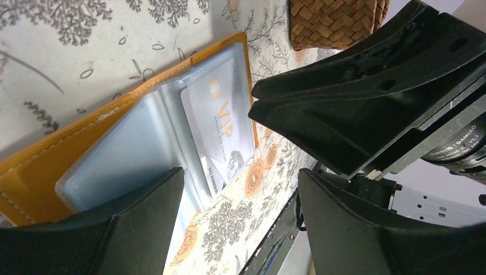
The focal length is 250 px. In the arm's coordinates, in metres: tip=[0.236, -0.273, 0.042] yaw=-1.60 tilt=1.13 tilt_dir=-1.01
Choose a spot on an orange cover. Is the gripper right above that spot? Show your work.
Orange cover: at (32, 168)
Where the gripper would land: (209, 162)
Error right in the picture: about -0.085 m
Error up in the picture: about 0.030 m (as if seen from straight overhead; perspective puts the point's pixel below the landing spot)
Picture right, in the arm's axes = (cos(yaw), sin(yaw)) = (cos(-1.60), sin(-1.60)) = (-0.029, -1.000)
Picture up, in the arm's axes = (-sin(yaw), cos(yaw)) = (1.000, -0.029)
Move = error right * picture right + error up * picture up = -0.085 * (-0.029, -1.000) + 0.030 * (1.000, -0.029) = (0.032, 0.084) m
New position = tip + move = (0.236, -0.273) + (0.032, 0.084) = (0.268, -0.189) m
Length of the move = sqrt(0.032^2 + 0.084^2) = 0.090 m
Lined up (within 0.02 m)? 0.090 >= 0.02, so no
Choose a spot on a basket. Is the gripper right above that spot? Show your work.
Basket: at (331, 23)
Where the gripper would land: (209, 162)
Error right in the picture: about 0.147 m
Error up in the picture: about 0.094 m
Picture right, in the arm's axes = (cos(yaw), sin(yaw)) = (cos(-1.60), sin(-1.60)) = (-0.029, -1.000)
Picture up, in the arm's axes = (-sin(yaw), cos(yaw)) = (1.000, -0.029)
Move = error right * picture right + error up * picture up = 0.147 * (-0.029, -1.000) + 0.094 * (1.000, -0.029) = (0.090, -0.150) m
New position = tip + move = (0.236, -0.273) + (0.090, -0.150) = (0.326, -0.423) m
Length of the move = sqrt(0.090^2 + (-0.150)^2) = 0.175 m
Lined up (within 0.02 m)? 0.175 >= 0.02, so no
